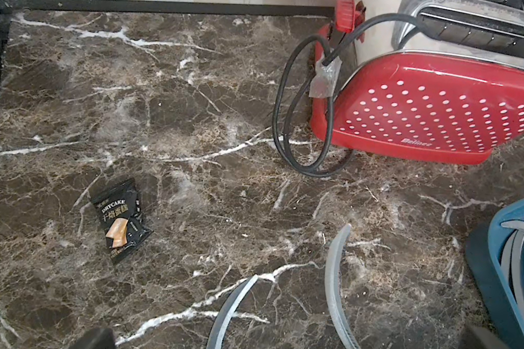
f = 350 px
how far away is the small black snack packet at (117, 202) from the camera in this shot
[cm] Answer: I'd estimate 40.4 centimetres.
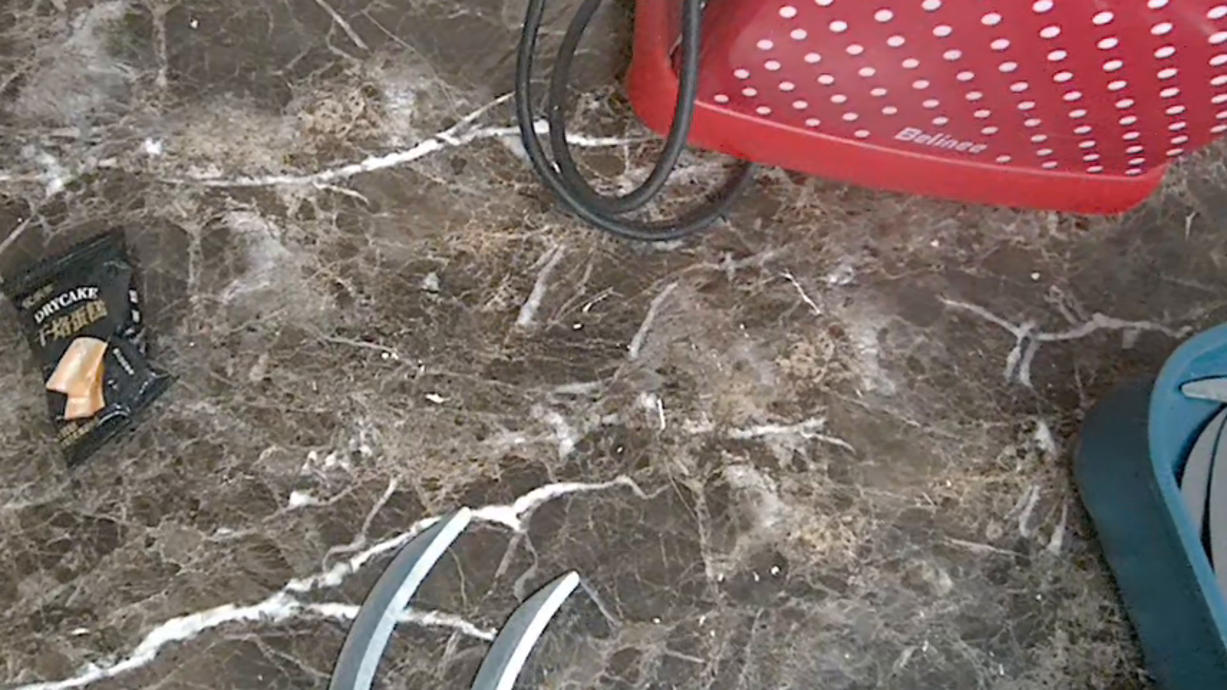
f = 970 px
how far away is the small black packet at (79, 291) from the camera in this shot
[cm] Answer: I'd estimate 39.5 centimetres.
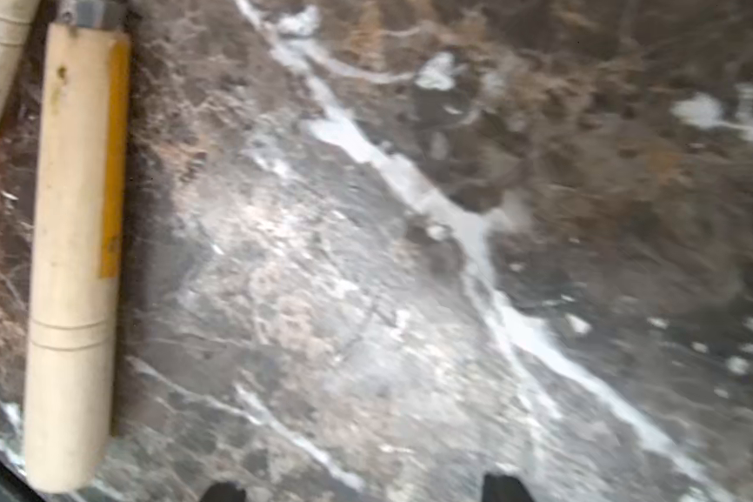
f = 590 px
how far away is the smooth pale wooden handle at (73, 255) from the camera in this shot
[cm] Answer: I'd estimate 16.1 centimetres.
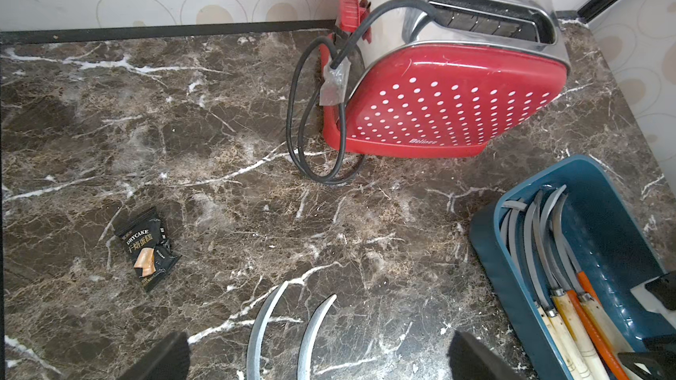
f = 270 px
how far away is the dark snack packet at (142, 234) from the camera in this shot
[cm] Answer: I'd estimate 31.0 centimetres.
